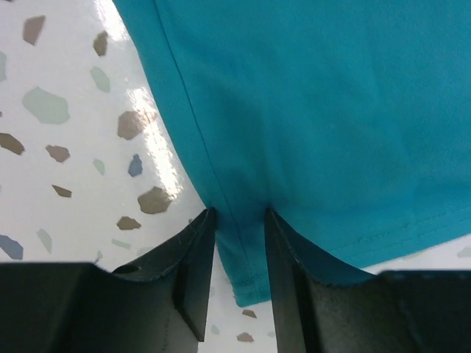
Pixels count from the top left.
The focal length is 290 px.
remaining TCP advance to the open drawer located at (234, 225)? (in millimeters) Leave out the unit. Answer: Not in view.
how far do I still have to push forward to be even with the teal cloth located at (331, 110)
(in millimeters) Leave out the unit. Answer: 28
